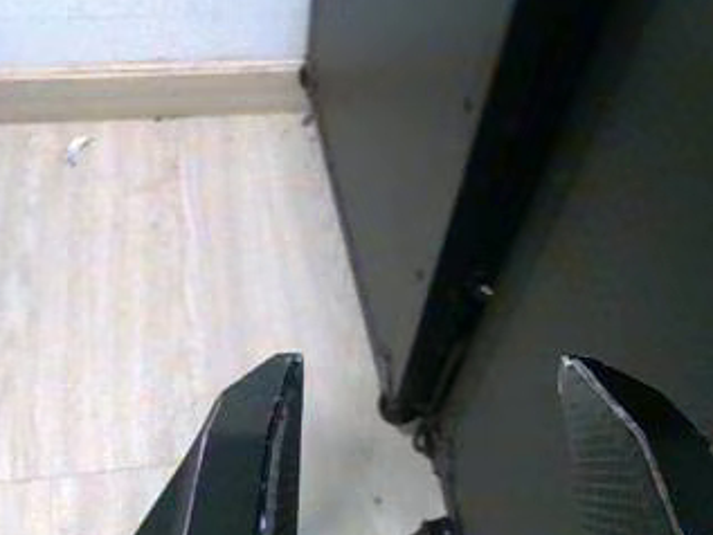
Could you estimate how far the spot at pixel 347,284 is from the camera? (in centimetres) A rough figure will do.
99 centimetres
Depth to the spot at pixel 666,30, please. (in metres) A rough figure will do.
0.39 metres
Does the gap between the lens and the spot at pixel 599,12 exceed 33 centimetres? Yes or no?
yes
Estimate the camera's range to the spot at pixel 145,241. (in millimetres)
1009 millimetres
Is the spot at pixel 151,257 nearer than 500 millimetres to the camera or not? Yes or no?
no
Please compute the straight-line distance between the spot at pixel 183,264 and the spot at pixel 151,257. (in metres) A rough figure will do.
0.04 metres
